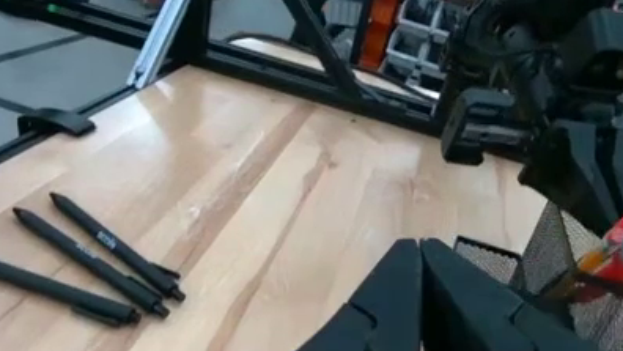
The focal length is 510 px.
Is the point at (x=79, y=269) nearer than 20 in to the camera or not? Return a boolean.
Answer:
True
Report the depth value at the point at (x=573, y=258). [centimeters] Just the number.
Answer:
27.3
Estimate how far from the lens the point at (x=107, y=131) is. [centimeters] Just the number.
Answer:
48.8
